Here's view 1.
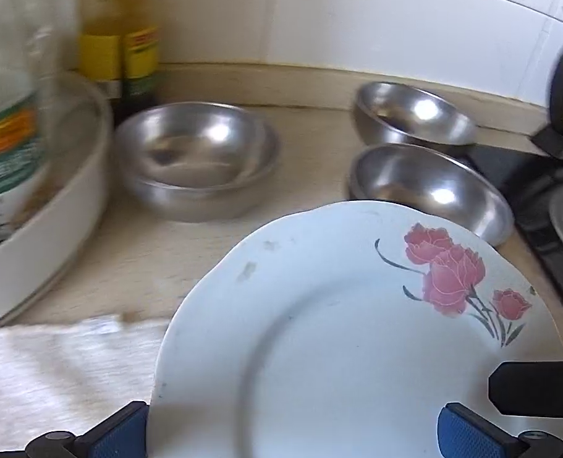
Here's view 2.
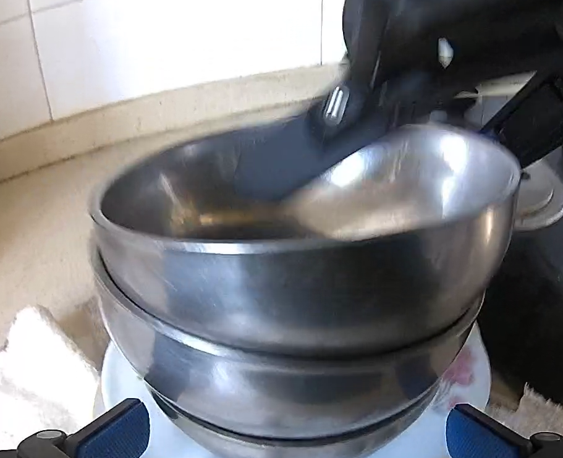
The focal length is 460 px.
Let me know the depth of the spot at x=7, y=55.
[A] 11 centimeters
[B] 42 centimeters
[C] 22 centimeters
[B]
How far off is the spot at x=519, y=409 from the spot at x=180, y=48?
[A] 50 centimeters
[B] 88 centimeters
[A]
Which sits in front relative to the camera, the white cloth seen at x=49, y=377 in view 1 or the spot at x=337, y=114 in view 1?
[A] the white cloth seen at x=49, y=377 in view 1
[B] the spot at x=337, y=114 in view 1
[A]
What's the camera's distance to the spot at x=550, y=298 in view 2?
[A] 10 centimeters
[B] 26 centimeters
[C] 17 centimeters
[B]
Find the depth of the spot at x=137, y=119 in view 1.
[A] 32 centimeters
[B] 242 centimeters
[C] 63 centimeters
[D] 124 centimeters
[A]
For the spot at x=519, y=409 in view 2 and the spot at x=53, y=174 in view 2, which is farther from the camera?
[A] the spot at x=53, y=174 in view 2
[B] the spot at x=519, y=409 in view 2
[A]
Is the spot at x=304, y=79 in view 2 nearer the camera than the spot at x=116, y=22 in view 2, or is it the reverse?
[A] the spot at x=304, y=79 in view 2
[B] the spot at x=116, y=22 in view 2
[B]
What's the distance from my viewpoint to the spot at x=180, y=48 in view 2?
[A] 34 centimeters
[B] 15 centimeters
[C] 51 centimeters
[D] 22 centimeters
[C]
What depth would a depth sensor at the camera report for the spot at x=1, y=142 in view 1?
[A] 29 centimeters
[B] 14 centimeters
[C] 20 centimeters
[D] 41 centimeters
[C]
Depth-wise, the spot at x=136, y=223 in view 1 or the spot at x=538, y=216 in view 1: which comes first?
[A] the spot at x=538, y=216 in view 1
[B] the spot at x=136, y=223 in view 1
[B]
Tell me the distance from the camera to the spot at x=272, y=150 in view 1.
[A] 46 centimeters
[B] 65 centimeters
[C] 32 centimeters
[C]
